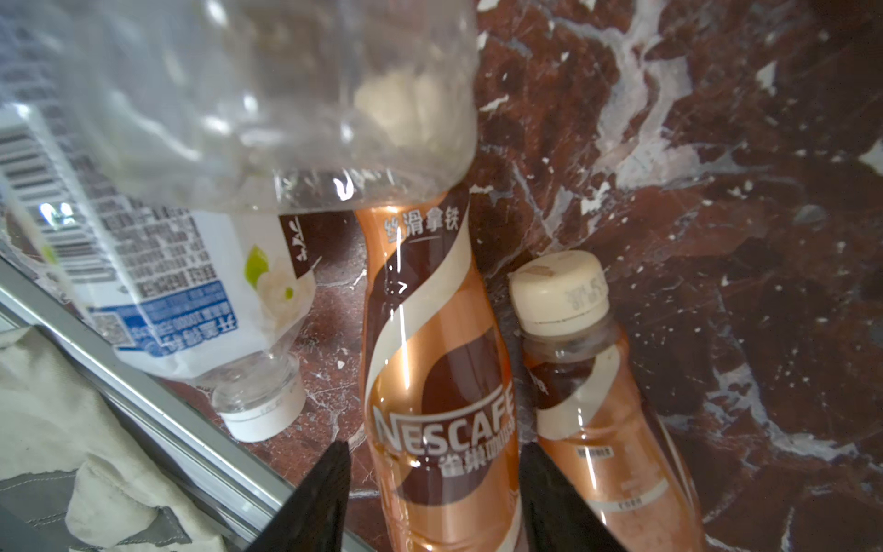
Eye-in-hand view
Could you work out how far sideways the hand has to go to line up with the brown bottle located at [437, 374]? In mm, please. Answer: right 3 millimeters
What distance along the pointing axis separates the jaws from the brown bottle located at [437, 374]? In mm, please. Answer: 9 millimeters
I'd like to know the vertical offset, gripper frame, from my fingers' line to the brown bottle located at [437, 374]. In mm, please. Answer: up 22 millimeters
